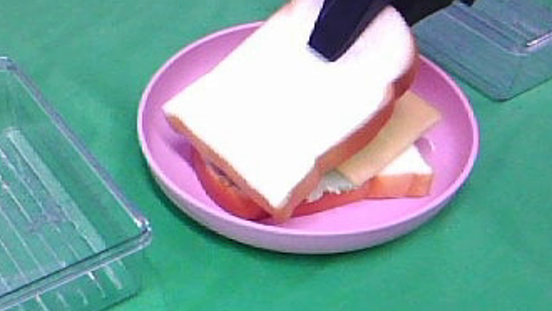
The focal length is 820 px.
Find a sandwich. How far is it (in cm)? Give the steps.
Location: (296, 134)
Edge pixels: (191, 144), (415, 73)
Size in pixels = √((415 - 191)² + (144 - 73)²) = 235 px
Real size ≈ 13.2 cm
Distance from the camera = focal length · real size / size in pixels = 820 · 13.2 / 235 = 46.1 cm
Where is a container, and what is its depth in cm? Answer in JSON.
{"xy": [2, 238], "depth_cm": 49.4}
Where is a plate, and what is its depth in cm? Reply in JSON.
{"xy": [367, 223], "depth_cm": 48.9}
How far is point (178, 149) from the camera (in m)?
0.531
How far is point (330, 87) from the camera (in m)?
0.468
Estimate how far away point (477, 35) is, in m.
0.568
